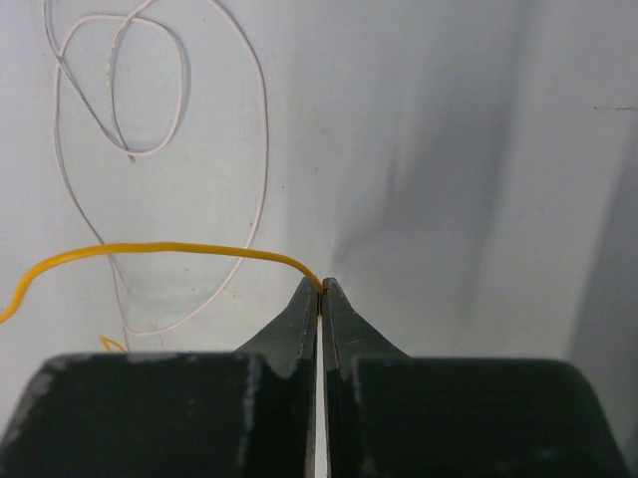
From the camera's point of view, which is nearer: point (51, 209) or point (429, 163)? Point (429, 163) is closer.
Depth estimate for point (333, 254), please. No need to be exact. I'd say 6 inches.
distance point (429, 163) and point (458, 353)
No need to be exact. Roughly 3 inches.
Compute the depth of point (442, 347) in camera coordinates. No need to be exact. Around 6 inches.
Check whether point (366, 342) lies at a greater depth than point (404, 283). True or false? false
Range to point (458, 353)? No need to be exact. Looks like 6 inches.
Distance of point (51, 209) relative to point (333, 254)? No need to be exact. Approximately 8 inches.
